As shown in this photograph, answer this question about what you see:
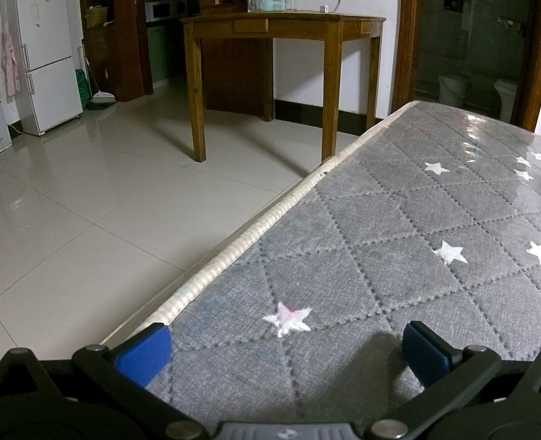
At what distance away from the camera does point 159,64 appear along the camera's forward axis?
139.92 inches

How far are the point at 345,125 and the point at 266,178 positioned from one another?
33.55 inches

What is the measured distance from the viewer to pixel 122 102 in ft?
10.519

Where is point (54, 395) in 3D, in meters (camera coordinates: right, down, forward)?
(-0.049, 0.037, 0.061)

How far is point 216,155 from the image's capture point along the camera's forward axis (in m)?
2.023

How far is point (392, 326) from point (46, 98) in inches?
129.71

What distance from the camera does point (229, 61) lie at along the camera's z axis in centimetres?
253.0

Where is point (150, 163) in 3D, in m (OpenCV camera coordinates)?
(-0.686, -0.332, 1.947)

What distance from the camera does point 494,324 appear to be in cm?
15.6

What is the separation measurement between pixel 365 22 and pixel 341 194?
154.4 cm

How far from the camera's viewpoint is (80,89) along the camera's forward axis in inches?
117.50

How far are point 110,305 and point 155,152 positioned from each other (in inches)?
48.89

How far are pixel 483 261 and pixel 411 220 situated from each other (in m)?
0.060

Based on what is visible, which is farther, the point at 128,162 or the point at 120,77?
the point at 120,77

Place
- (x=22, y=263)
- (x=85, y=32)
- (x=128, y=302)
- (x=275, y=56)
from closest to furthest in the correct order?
(x=128, y=302) → (x=22, y=263) → (x=275, y=56) → (x=85, y=32)

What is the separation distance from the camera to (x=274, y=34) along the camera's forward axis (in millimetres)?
1319

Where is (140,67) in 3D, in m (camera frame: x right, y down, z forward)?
(-1.304, -1.540, 3.167)

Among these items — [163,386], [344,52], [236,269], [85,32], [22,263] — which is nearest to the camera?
[163,386]

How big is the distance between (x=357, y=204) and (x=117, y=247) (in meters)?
1.259

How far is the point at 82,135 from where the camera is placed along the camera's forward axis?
97.42 inches

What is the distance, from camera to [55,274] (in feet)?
3.867

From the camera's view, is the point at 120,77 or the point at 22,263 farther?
the point at 120,77
